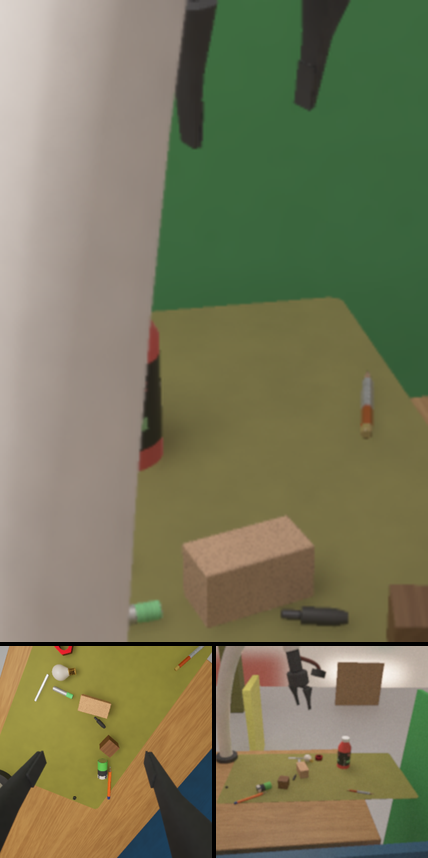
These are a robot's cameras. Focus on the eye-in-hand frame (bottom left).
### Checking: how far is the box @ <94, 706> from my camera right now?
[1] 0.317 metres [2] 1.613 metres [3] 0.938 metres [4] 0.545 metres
1

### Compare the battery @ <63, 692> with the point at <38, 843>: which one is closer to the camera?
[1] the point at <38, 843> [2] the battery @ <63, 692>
2

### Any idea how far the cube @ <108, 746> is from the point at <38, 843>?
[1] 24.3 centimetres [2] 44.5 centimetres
2

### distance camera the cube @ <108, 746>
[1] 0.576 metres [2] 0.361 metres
2

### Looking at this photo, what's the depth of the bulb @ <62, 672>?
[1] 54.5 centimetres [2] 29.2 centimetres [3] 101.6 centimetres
2

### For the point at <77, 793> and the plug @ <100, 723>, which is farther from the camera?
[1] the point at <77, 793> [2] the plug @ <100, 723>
1

